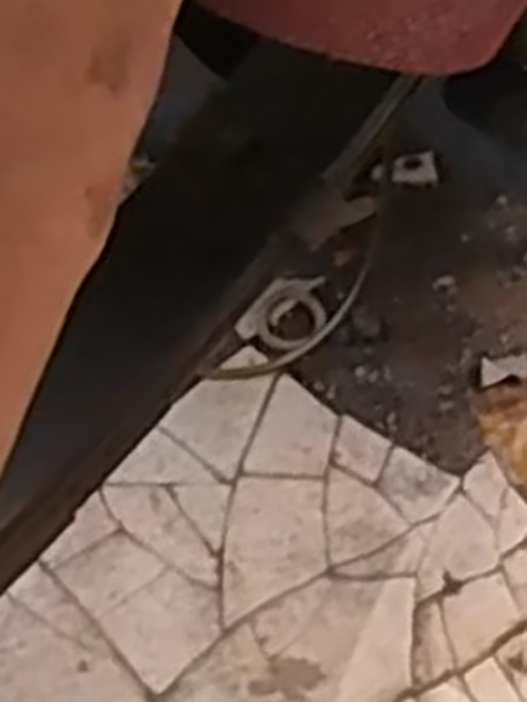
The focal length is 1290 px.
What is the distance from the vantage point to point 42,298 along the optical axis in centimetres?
18.4

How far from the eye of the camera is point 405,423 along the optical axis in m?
0.796

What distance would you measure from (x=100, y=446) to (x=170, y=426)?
0.890ft

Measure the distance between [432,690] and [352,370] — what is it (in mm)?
200

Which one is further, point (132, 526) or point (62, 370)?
point (132, 526)

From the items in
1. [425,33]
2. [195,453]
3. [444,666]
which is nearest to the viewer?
[425,33]

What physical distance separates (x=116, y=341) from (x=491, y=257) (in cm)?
39.0

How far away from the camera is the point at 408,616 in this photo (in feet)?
2.420

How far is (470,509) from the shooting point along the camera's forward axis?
0.768m

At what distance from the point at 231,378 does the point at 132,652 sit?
0.174m

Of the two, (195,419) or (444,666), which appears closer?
(444,666)

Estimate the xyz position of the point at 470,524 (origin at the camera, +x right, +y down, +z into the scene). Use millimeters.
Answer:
(121, 101, 763)

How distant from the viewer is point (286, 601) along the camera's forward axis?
74.4 centimetres

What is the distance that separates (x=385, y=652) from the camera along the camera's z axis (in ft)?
2.382

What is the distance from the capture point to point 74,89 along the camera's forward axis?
6.72 inches

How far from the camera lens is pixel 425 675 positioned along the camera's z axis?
0.718 metres

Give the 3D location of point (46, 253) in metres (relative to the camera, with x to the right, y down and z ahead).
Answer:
(-0.030, -0.014, 0.181)

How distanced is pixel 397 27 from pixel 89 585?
566mm

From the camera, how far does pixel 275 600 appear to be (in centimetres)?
74.5

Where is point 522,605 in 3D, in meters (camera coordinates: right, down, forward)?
(0.146, 0.143, 0.734)

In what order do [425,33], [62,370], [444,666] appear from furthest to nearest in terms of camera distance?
[444,666] → [62,370] → [425,33]

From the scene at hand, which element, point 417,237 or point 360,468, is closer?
point 360,468
